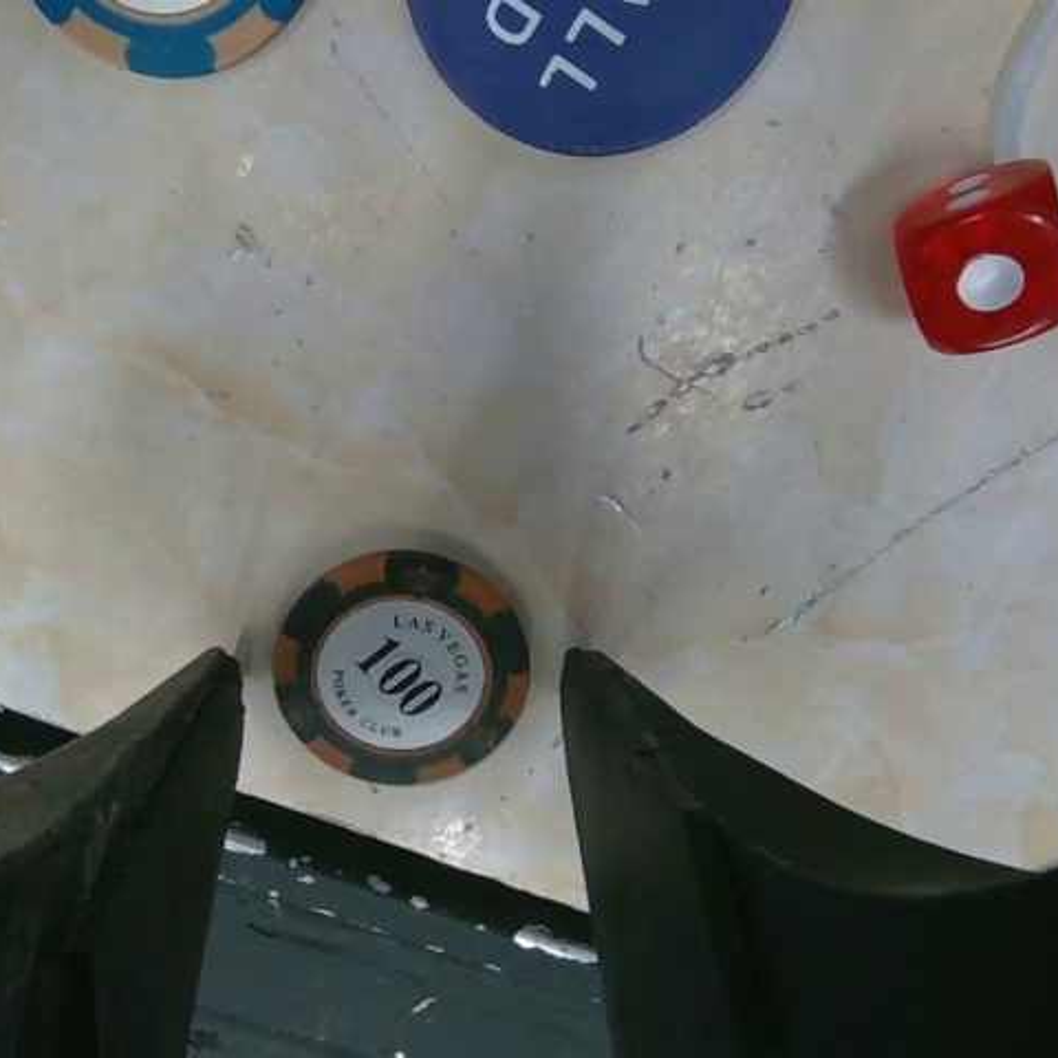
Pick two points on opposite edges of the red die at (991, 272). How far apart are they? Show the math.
Actual size ≈ 2.0 cm
Endpoints: (963, 180), (1013, 342)
Size in the image = sqrt((1013 - 963)^2 + (342 - 180)^2) = 170 px
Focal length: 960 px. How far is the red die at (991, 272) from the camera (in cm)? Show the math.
Distance = focal length * actual size / size in the image = 960 * 2.0 / 170 = 11.3 cm
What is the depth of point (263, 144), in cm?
12.3
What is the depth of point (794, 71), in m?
0.119
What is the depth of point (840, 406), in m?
0.135
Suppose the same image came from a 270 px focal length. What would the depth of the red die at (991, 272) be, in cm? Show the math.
Distance = focal length * actual size / size in the image = 270 * 2.0 / 170 = 3.2 cm
